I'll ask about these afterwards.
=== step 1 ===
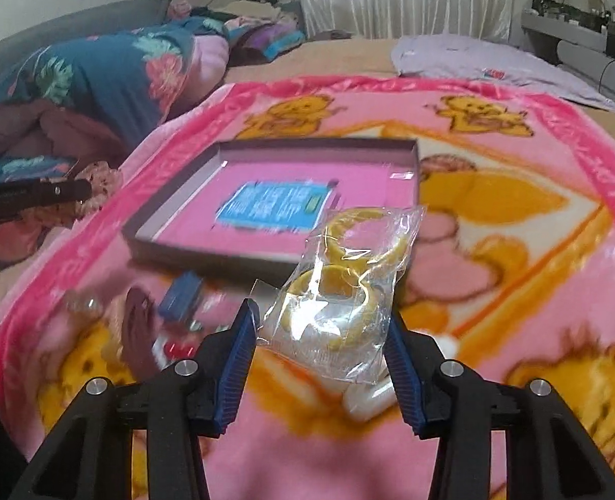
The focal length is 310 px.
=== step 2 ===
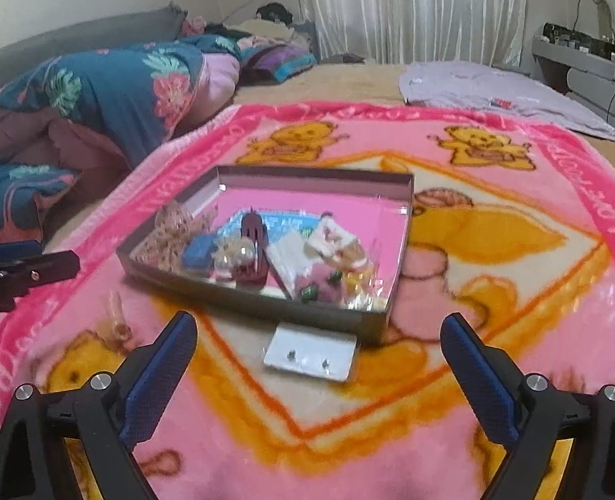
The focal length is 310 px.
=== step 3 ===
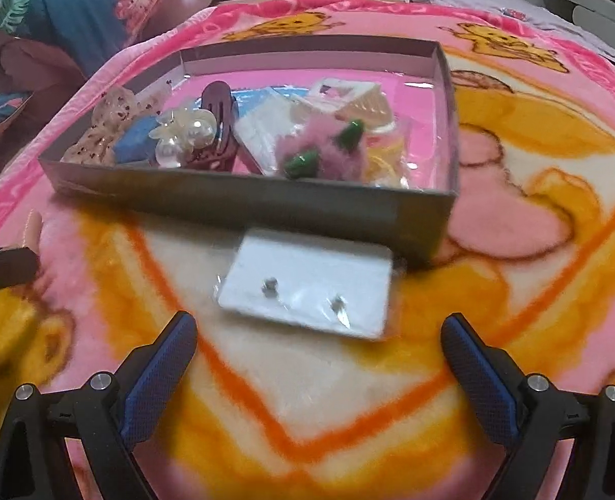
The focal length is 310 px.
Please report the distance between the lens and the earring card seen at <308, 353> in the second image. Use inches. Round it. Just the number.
9
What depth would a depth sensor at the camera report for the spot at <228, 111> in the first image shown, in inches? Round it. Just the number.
25
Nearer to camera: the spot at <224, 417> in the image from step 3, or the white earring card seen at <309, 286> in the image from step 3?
spot at <224, 417> in the image from step 3
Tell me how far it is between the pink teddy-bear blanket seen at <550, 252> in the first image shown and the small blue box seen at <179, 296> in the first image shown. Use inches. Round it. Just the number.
14
